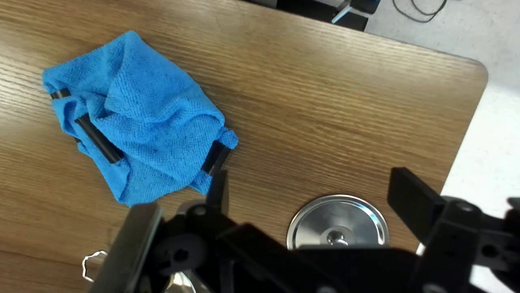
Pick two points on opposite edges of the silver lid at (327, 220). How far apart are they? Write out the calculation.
Physical span ≈ 9.0 cm
Endpoints: (291, 222), (383, 219)
Apparent span = √((383 − 291)² + (222 − 219)²) = 92 px
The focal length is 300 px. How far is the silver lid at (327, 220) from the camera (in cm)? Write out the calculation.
Depth = focal length × physical span ÷ apparent span = 300 × 9.0 ÷ 92 = 29.3 cm
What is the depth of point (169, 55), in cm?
26.6
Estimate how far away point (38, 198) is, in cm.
29.4
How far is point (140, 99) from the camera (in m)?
0.238
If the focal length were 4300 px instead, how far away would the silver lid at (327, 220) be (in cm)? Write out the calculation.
Depth = focal length × physical span ÷ apparent span = 4300 × 9.0 ÷ 92 = 420.7 cm
